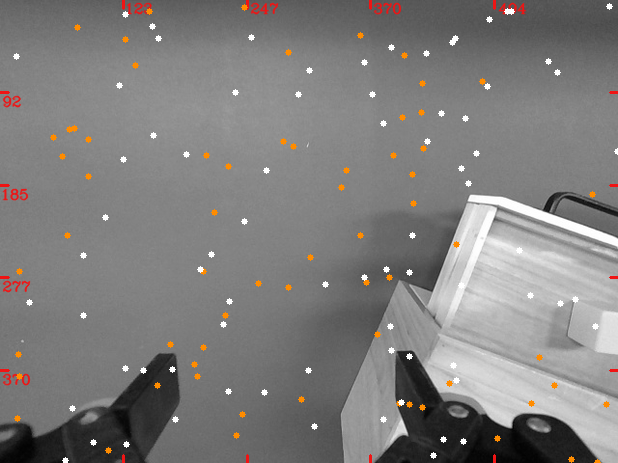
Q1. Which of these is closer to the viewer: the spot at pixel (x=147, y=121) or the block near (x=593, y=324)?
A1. block near (x=593, y=324)

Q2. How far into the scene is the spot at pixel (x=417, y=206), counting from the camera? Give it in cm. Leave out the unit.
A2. 57.3

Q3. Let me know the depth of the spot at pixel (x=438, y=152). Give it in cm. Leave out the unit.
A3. 55.7

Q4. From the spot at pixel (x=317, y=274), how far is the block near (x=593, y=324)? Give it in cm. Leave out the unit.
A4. 36.1

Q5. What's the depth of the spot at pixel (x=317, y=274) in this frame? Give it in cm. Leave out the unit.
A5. 59.7

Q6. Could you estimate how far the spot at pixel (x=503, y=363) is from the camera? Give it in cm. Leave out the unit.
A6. 38.8

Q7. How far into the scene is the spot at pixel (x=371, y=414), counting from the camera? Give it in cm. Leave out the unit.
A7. 49.4

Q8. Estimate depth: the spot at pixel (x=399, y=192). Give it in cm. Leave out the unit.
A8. 57.0

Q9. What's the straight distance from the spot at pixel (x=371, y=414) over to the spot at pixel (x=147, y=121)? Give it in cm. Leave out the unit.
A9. 52.9

